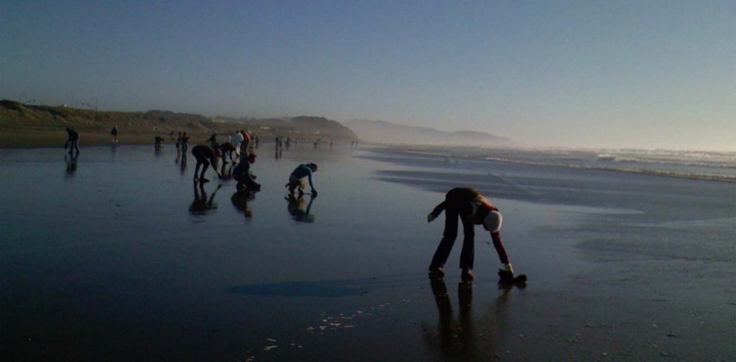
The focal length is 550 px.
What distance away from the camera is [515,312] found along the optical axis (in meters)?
6.18

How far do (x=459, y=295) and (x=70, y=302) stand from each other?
4.34 metres

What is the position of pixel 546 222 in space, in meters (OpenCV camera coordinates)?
(4.36, 1.01, 13.32)

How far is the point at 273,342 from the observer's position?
485 centimetres

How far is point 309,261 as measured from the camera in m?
8.09

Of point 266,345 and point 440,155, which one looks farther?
point 440,155

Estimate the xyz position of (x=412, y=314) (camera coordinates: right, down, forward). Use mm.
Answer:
(482, 1455, 5957)

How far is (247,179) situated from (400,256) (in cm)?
861

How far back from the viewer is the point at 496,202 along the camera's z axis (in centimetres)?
1673

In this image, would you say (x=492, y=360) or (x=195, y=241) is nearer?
(x=492, y=360)

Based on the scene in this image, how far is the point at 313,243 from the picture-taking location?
936 cm

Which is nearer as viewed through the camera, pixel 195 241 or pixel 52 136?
pixel 195 241

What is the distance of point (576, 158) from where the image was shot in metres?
65.5

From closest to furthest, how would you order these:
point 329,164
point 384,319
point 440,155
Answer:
point 384,319
point 329,164
point 440,155

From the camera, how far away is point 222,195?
49.9 feet

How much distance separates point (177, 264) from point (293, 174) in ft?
28.6

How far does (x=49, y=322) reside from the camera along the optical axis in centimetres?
497

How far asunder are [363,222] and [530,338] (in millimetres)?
6672

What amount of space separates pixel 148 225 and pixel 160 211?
173cm

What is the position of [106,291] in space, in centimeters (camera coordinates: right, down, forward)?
(-286, 121, 597)

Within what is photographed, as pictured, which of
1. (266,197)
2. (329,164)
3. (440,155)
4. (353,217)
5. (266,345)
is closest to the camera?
(266,345)

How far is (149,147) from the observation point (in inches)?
1693

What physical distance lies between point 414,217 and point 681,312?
706 centimetres
